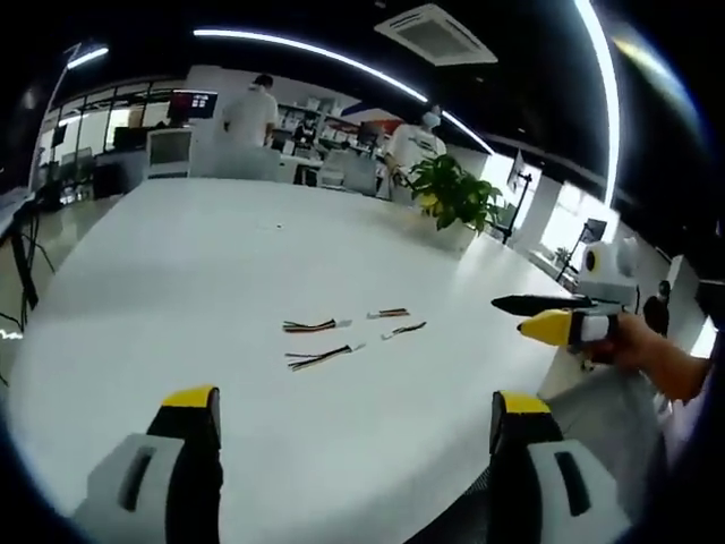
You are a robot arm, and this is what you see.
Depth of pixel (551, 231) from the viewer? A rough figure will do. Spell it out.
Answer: three hundred eighty-nine centimetres
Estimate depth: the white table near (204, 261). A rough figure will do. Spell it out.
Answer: thirty-three centimetres
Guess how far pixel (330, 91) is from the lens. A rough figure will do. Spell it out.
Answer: four hundred fifty-seven centimetres
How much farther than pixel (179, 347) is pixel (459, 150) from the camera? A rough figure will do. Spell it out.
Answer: five hundred twenty-nine centimetres
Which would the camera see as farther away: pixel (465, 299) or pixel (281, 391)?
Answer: pixel (465, 299)
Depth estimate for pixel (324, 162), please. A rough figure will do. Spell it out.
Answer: two hundred seventy-seven centimetres
